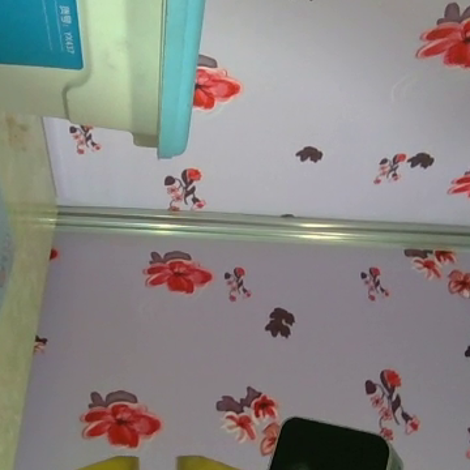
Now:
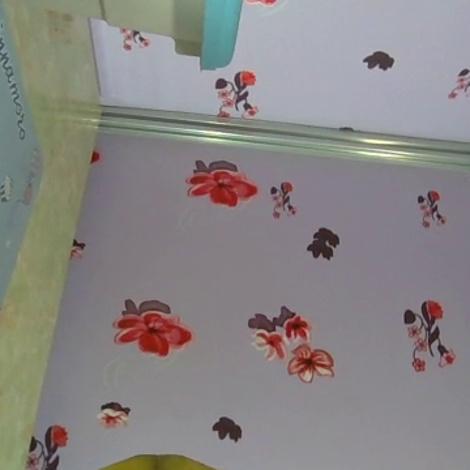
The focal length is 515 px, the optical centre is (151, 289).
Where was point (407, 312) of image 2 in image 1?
[368, 382]
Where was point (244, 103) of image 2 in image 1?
[192, 197]
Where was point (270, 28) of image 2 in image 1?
[211, 130]
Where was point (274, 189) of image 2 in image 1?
[228, 275]
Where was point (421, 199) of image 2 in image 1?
[363, 275]
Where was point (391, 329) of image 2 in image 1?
[354, 400]
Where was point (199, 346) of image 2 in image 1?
[169, 434]
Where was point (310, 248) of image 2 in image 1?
[267, 328]
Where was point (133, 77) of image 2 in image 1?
[87, 178]
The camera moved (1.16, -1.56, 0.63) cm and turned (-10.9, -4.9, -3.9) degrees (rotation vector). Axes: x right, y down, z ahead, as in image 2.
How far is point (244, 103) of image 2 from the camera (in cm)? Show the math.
Same point in image 1: (192, 197)
Lens distortion: small
Without the rotation = (192, 197) rotated by (10.9, 4.9, 3.9) degrees = (250, 94)
Disparity in y = 94 - 103 = -9 px, too small to triangulate
Depth ≈ 83.6 cm
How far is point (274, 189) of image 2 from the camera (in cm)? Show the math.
Same point in image 1: (228, 275)
Lens distortion: small
Without the rotation = (228, 275) rotated by (10.9, 4.9, 3.9) degrees = (280, 181)
Disparity in y = 181 - 189 = -8 px, too small to triangulate
Depth ≈ 86.2 cm
